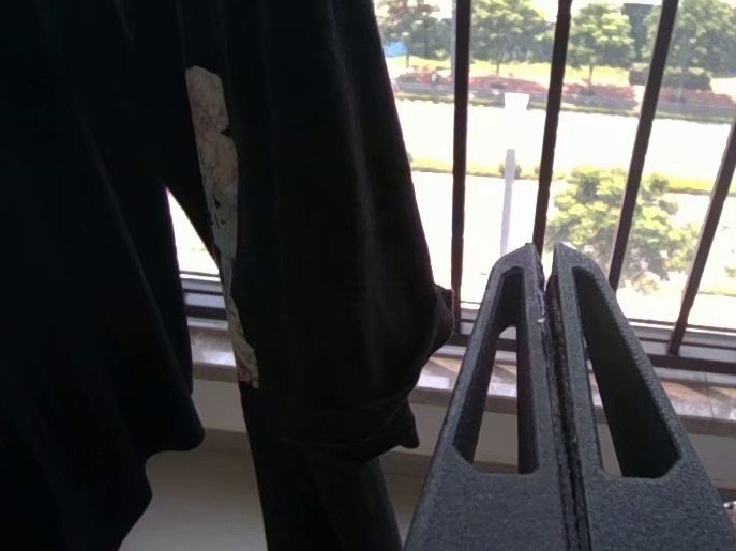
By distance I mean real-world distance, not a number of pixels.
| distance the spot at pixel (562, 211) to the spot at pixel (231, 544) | 81.4cm. |
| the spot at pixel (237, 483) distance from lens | 136.4cm. |
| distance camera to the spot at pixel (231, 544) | 127.5cm. |
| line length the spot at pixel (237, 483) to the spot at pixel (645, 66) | 101.9cm. |
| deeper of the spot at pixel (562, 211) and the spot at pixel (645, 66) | The spot at pixel (562, 211). |
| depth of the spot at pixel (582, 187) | 101.6cm. |
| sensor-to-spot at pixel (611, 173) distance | 98.8cm. |
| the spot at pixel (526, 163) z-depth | 101.0cm. |
